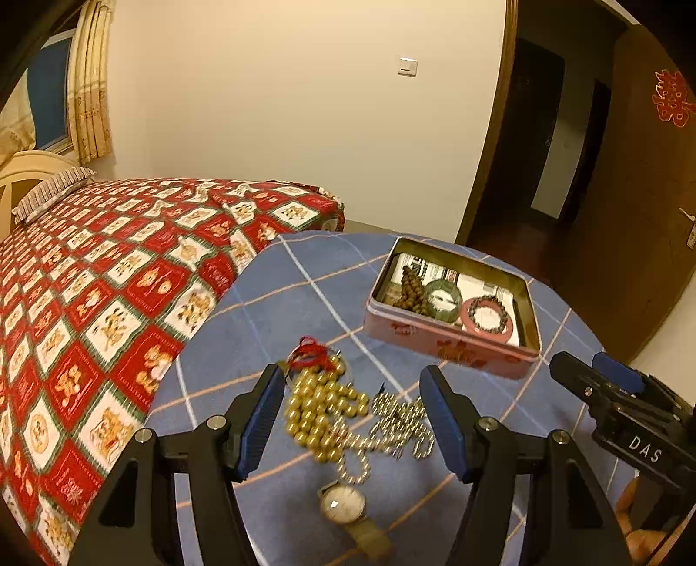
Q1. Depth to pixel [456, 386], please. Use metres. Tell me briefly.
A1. Roughly 0.244 meters from the viewpoint.

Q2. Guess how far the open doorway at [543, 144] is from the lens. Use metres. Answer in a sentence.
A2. The open doorway at [543, 144] sits about 1.923 meters away.

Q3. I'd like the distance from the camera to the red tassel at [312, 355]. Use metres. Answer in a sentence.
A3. It's 0.245 meters away.

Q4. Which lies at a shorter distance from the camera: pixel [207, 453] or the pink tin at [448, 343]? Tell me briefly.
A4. Pixel [207, 453].

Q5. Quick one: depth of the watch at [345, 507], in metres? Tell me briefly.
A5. Looks like 0.149 meters.

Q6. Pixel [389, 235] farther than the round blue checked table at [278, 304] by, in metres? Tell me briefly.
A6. 0.139 meters farther.

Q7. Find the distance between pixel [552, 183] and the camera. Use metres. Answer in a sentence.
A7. Pixel [552, 183] sits about 2.165 meters away.

